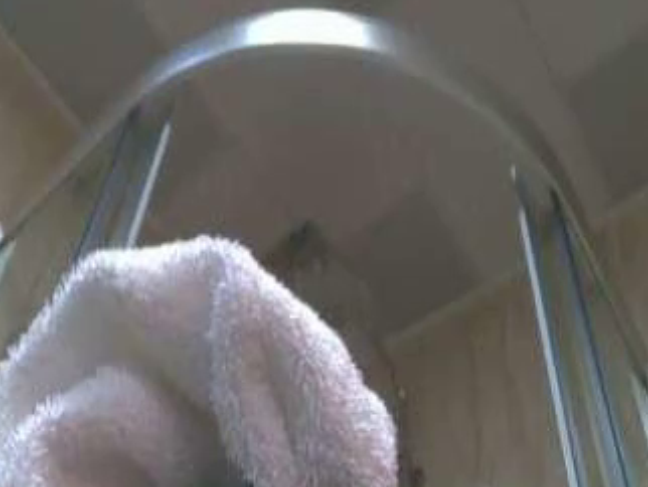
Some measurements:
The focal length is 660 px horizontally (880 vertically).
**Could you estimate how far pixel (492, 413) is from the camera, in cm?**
142.1cm

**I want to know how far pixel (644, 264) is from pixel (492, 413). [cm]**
38.0cm

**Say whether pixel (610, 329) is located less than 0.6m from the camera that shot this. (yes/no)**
no

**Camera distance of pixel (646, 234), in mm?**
1402mm

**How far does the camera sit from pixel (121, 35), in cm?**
135.7cm

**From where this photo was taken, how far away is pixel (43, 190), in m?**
1.113m

